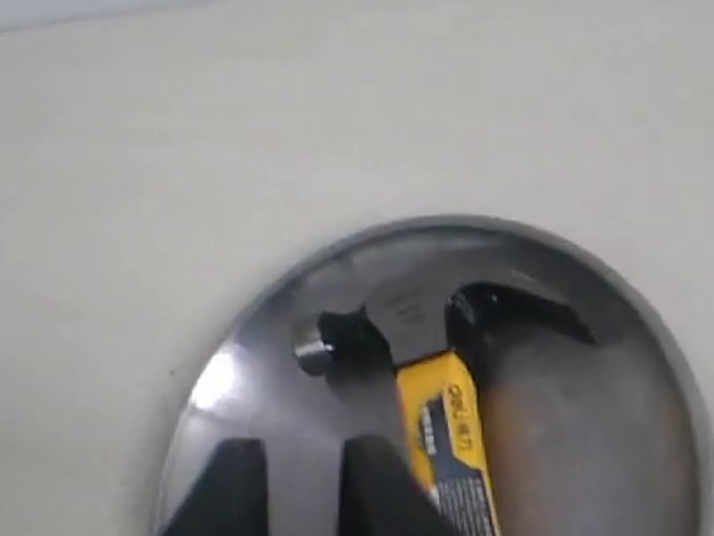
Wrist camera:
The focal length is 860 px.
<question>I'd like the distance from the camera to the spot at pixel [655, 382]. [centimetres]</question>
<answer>About 27.1 centimeters</answer>
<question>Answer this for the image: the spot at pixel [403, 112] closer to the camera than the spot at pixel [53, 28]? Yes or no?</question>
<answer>Yes</answer>
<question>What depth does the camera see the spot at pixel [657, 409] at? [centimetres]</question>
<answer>About 26.8 centimeters</answer>
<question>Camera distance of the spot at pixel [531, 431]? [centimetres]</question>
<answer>About 28.8 centimeters</answer>
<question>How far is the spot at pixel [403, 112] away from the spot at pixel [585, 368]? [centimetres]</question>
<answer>About 16.1 centimeters</answer>
